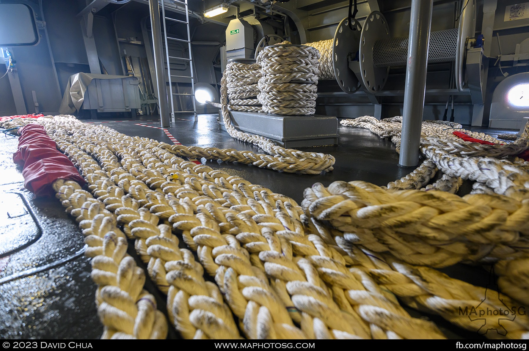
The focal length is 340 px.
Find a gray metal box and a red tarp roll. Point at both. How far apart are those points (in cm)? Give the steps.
Gray metal box: at (288, 128), depth ≈ 261.9 cm
Red tarp roll: at (42, 161), depth ≈ 182.9 cm
Difference across the image ≈ 139.4 cm
Depth difference = 261.9 - 182.9 = 79.0 cm
Distance = sqrt(difference across the image^2 + depth difference^2) = sqrt(139.4^2 + 79.0^2) = 160.2 cm
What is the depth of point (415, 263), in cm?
105.8
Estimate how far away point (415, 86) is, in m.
1.983
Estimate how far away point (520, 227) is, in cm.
96.2
